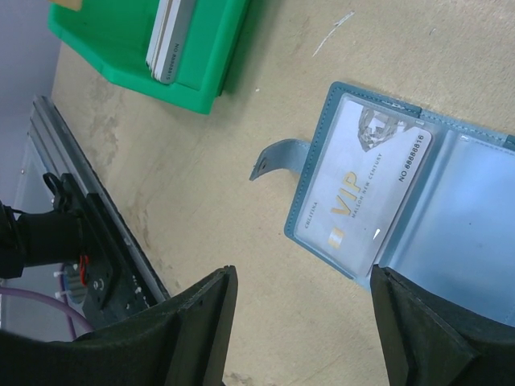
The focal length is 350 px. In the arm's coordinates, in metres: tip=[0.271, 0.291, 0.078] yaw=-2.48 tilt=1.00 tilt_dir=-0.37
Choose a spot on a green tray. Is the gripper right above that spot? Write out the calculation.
Green tray: at (105, 31)
Where the gripper would land: (367, 245)
Error right in the picture ≈ -0.238 m
Error up in the picture ≈ 0.173 m
Picture right, in the arm's axes = (cos(yaw), sin(yaw)) = (cos(-2.48), sin(-2.48)) = (-0.789, -0.614)
Picture up, in the arm's axes = (-sin(yaw), cos(yaw)) = (0.614, -0.789)
Move = error right * picture right + error up * picture up = -0.238 * (-0.789, -0.614) + 0.173 * (0.614, -0.789) = (0.294, 0.010) m
Target = tip + move = (0.271, 0.291) + (0.294, 0.010) = (0.565, 0.301) m
Distance to move = sqrt(0.294^2 + 0.010^2) = 0.294 m
Lined up (within 0.02 m)? 0.294 >= 0.02, so no
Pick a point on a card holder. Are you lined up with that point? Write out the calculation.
Card holder: at (497, 229)
Where the gripper would land: (367, 245)
Error right in the picture ≈ 0.065 m
Error up in the picture ≈ 0.013 m
Picture right, in the arm's axes = (cos(yaw), sin(yaw)) = (cos(-2.48), sin(-2.48)) = (-0.789, -0.614)
Picture up, in the arm's axes = (-sin(yaw), cos(yaw)) = (0.614, -0.789)
Move = error right * picture right + error up * picture up = 0.065 * (-0.789, -0.614) + 0.013 * (0.614, -0.789) = (-0.043, -0.050) m
Target = tip + move = (0.271, 0.291) + (-0.043, -0.050) = (0.228, 0.241) m
Distance to move = sqrt((-0.043)^2 + (-0.050)^2) = 0.066 m
Lined up (within 0.02 m)? 0.066 >= 0.02, so no
